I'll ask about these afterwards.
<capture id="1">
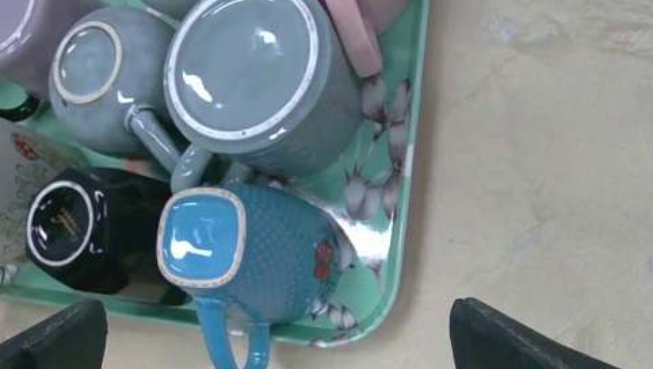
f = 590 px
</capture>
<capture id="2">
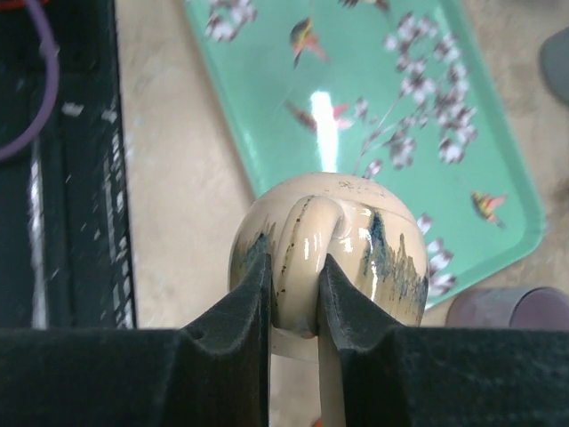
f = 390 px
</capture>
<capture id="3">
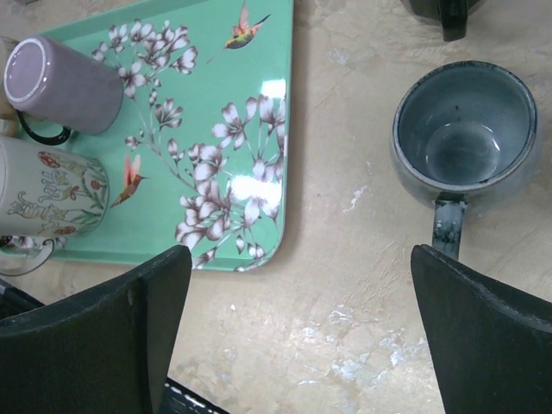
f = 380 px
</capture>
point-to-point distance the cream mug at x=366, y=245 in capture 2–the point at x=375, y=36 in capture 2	14 inches.
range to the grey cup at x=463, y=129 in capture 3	11 inches.
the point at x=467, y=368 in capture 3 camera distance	4 inches.
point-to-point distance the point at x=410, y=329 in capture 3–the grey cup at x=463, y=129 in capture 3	6 inches.
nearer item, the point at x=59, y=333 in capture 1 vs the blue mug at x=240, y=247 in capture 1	The point at x=59, y=333 in capture 1.
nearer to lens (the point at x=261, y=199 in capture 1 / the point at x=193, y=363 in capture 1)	The point at x=261, y=199 in capture 1.
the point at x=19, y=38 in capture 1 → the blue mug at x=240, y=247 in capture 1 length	9 inches.
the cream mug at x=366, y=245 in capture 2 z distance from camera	6 inches.
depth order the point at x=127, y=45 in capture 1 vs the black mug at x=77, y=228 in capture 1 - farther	The point at x=127, y=45 in capture 1.
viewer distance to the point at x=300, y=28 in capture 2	16 inches.
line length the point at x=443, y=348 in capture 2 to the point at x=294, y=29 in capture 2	16 inches.
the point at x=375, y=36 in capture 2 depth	17 inches.
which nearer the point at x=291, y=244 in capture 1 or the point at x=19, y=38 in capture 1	The point at x=291, y=244 in capture 1.
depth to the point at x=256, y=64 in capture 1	13 inches.
